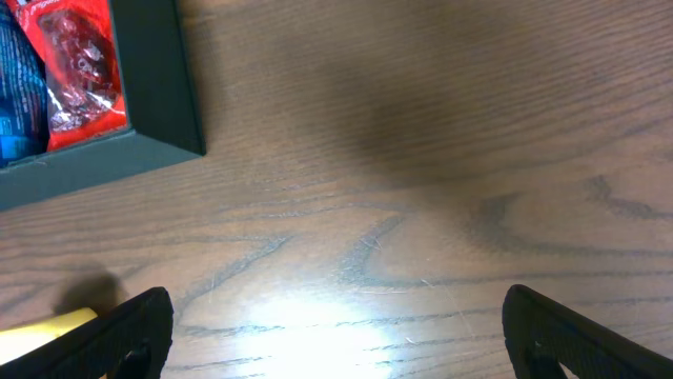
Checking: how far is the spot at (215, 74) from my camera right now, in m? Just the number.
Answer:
0.263
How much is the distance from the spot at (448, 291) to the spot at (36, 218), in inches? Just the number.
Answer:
12.6
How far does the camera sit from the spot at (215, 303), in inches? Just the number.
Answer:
9.7
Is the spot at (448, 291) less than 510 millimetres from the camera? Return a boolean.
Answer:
True
